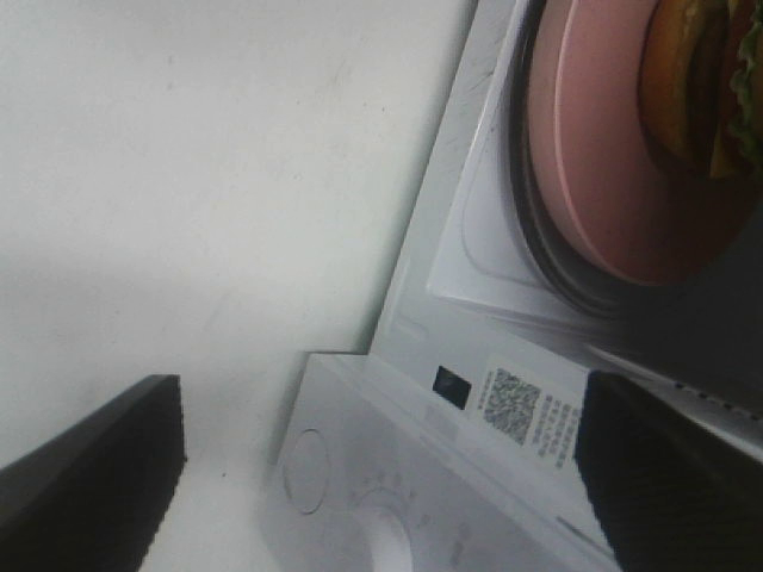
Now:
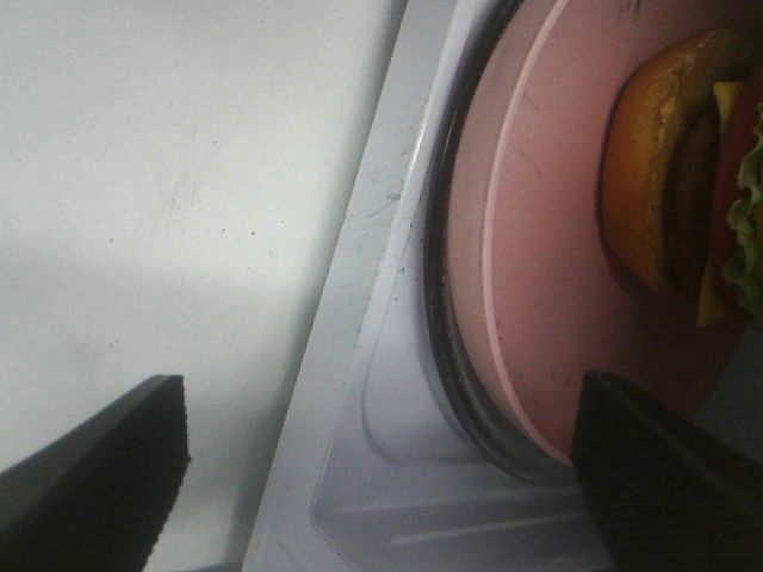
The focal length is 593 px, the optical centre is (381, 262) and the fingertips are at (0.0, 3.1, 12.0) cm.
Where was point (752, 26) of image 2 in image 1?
out of view
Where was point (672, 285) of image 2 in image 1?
[692, 150]
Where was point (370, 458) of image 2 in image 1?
[467, 265]
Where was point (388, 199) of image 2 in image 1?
[484, 75]
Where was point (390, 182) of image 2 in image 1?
[486, 64]
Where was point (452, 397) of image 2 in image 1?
[527, 236]
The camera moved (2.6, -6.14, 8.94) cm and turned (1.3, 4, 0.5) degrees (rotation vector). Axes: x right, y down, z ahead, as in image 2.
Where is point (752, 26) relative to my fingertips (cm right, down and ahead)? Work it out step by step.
In image 1: out of view, so can't triangulate
Depth ~ 25.4 cm
Right of the camera ~ 15.7 cm
Down from the camera ~ -10.0 cm
From the fingertips = (right, down, depth) - fingertips = (15.7, -10.0, 25.4) - (0.0, 3.1, 12.0) = (15.7, -13.1, 13.4) cm
If I closed now, would that point be between the fingertips? no
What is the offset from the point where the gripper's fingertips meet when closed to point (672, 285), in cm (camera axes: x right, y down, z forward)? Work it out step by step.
In image 1: (692, 150)
Lens distortion: small
With the camera's turn undone = (692, 150) rotated by (-1.3, -4, -0.5) degrees = (639, 165)
Parallax in y = 165 - 285 = -120 px
Pixels from centre = 165 - 262 = -97 px
Depth = (focal length * move down - pixels from centre * move ahead) / parallax = (593 * (-6.14) - (-97) * 8.94) / (-120) = (-3641.02 - (-867.18)) / (-120) = -2773.84 / (-120) = 23.1 cm
Right of the camera = (x - centre x) * depth / focal length = (672 - 381) * 23.1 / 593 = 11.3 cm
Down from the camera = (y - centre y) * depth / focal length = (285 - 262) * 23.1 / 593 = 0.9 cm
From the fingertips = (right, down, depth) - fingertips = (11.3, 0.9, 23.1) - (0.0, 3.1, 12.0) = (11.3, -2.2, 11.1) cm
If I closed now, would that point be between the fingertips? no
